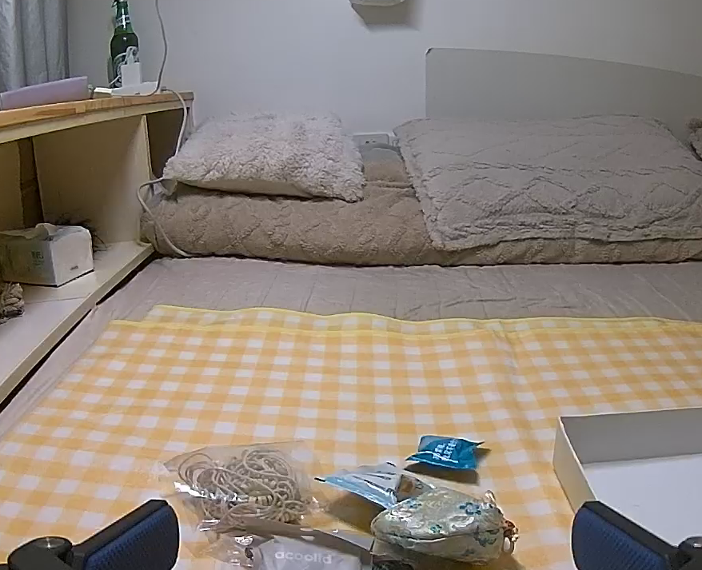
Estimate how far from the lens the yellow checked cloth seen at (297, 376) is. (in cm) Estimated at 66.6 cm.
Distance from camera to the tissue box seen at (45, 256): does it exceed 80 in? No.
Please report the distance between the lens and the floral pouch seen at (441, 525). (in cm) Somewhere near 34.5 cm.
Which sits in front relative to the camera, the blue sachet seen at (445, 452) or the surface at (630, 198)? It's the blue sachet seen at (445, 452).
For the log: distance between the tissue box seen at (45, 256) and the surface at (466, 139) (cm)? It's about 84.8 cm.
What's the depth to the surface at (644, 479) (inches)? It's about 17.9 in away.
